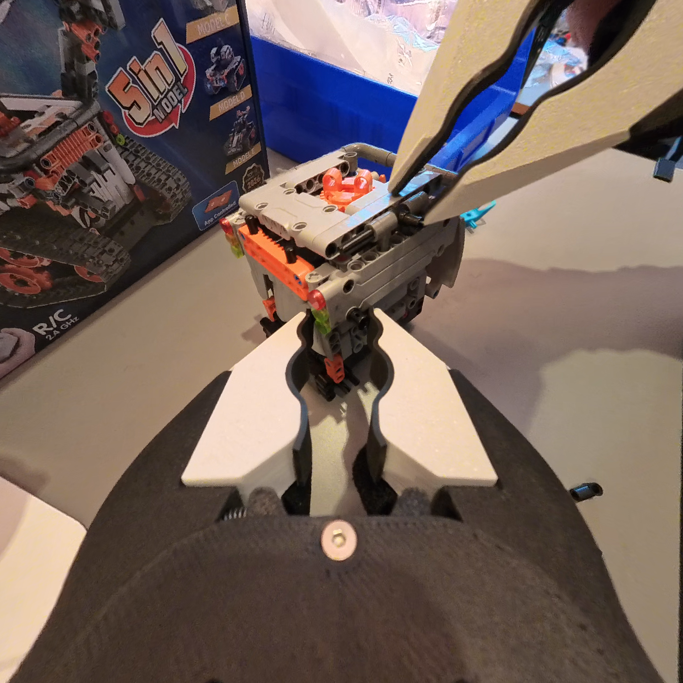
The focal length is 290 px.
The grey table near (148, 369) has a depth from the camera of 20.8 cm.
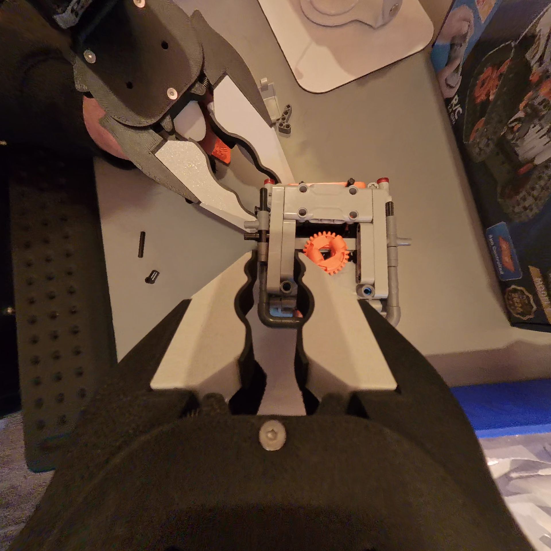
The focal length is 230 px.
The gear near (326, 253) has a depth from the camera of 15.6 cm.
